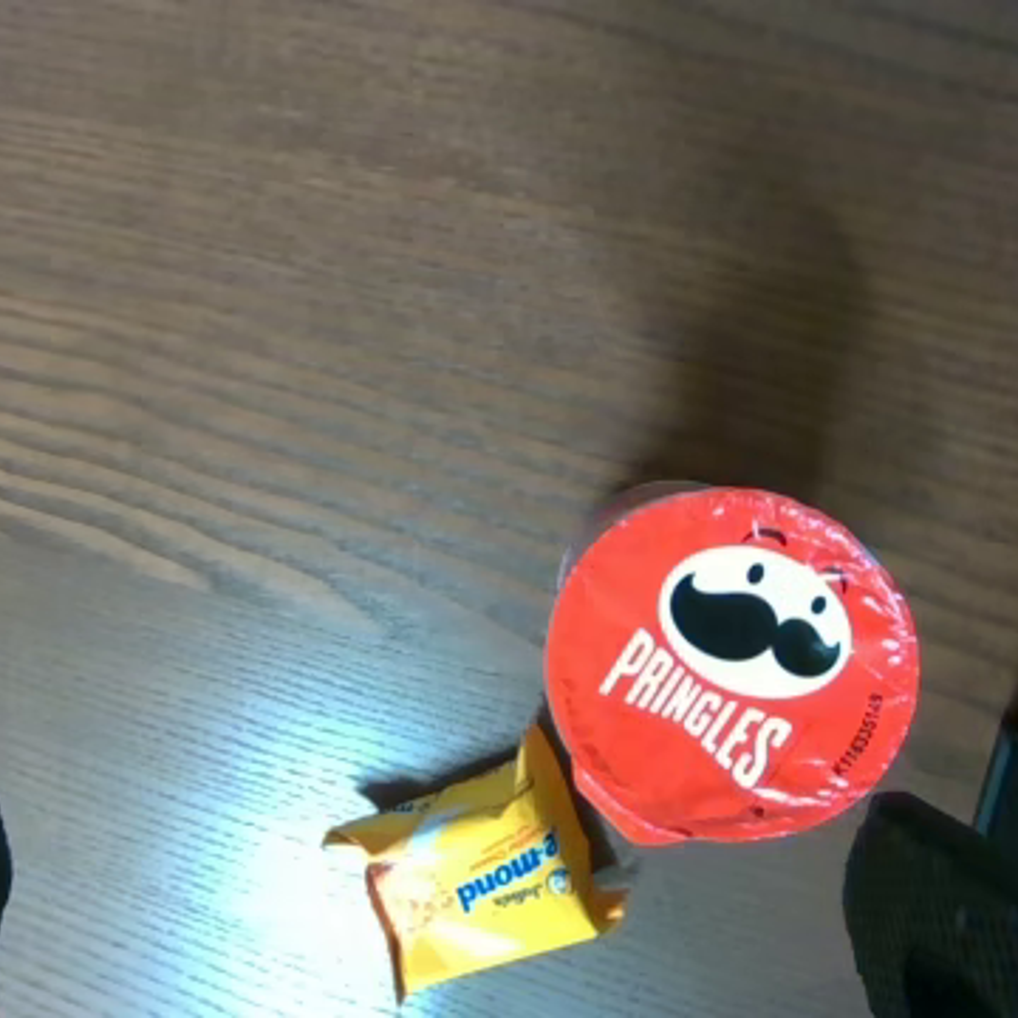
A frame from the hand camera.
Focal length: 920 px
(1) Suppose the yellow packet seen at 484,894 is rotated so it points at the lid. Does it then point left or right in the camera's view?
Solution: right
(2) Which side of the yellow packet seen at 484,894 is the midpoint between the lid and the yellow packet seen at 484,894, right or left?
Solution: right
